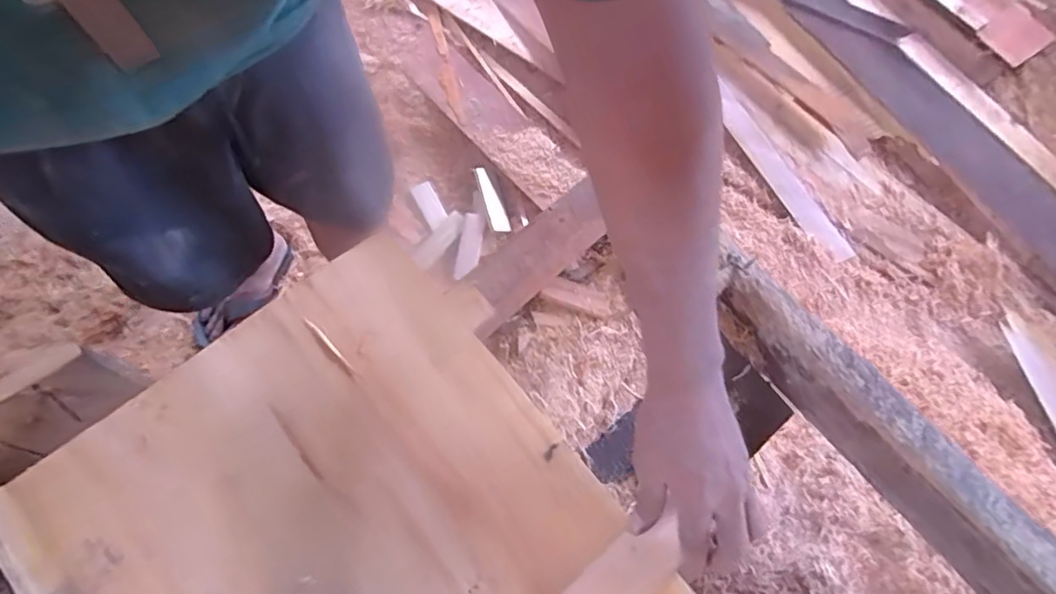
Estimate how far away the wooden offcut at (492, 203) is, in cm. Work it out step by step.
Edge pixels: (480, 166), (503, 233)
Real size: about 15.2 cm
Apparent size = sqrt((503 - 480)^2 + (233 - 166)^2) = 71 px
Focal length: about 560 px
Depth = focal length * real size / apparent size = 560 * 15.2 / 71 = 119.9 cm
